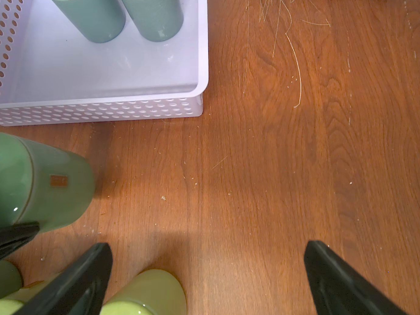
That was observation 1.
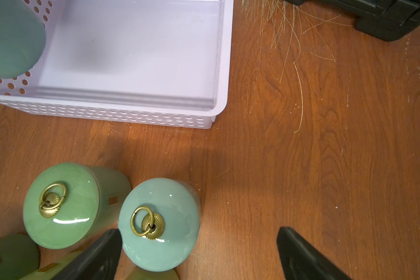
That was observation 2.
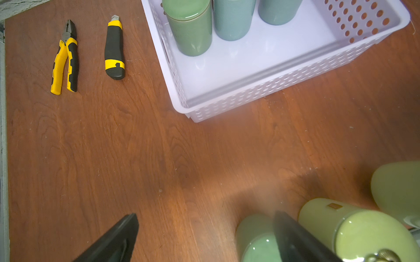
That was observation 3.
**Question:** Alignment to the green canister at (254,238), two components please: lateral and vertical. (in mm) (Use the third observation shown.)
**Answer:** 55 to the right and 91 down

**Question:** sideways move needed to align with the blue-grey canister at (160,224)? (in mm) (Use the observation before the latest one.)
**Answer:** 38 to the left

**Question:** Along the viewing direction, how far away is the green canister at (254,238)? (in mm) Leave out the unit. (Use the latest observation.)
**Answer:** 171

